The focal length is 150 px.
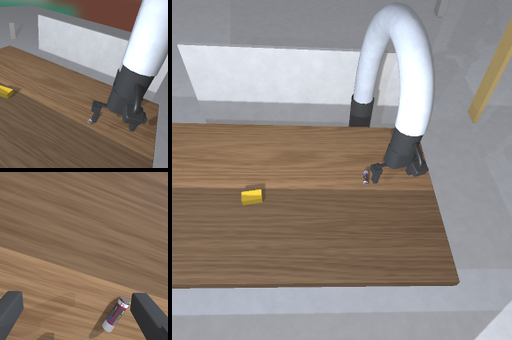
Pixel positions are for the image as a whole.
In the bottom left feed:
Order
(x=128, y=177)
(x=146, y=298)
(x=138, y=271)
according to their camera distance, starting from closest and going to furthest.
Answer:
(x=146, y=298) < (x=128, y=177) < (x=138, y=271)

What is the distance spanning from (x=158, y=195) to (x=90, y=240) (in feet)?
0.29

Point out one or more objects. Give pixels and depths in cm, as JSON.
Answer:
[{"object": "battery", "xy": [115, 313], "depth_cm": 19.2}]

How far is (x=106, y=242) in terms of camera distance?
177mm

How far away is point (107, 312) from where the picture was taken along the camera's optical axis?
20.6cm

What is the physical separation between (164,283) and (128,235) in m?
0.08

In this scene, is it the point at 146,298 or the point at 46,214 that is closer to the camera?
the point at 146,298

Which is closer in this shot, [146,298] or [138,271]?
[146,298]

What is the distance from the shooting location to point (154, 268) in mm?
192

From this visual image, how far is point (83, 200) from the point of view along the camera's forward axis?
161 mm

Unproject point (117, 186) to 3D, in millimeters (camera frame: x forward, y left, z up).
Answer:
(159, -36, 75)

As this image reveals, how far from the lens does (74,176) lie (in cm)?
15.3

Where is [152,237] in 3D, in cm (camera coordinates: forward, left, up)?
(17.9, -8.2, 2.2)

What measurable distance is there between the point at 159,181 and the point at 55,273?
0.514 ft

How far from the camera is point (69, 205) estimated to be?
6.35 inches

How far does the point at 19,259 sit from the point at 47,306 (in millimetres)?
75

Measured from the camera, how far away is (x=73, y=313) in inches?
7.98

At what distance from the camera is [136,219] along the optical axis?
17.1cm
